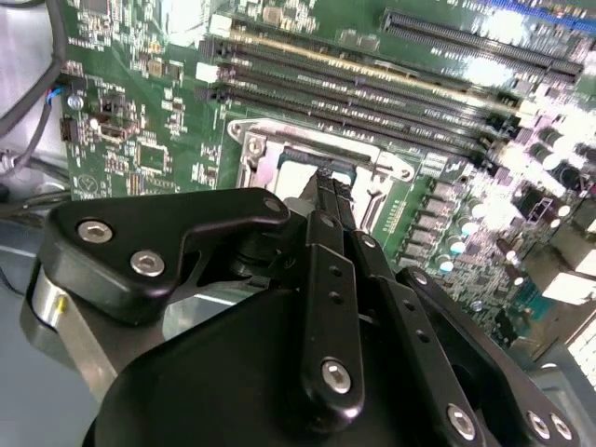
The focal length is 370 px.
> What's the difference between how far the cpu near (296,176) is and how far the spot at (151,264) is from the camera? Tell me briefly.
Something like 12.8cm.
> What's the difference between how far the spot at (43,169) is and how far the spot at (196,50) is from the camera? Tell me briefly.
Something like 5.8cm.
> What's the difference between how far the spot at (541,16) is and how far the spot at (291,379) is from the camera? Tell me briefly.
Something like 9.3cm.
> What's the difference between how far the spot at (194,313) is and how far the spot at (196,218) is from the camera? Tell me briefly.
Something like 15.1cm.
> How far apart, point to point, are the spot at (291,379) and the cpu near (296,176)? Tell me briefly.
Roughly 14.6cm in a straight line.
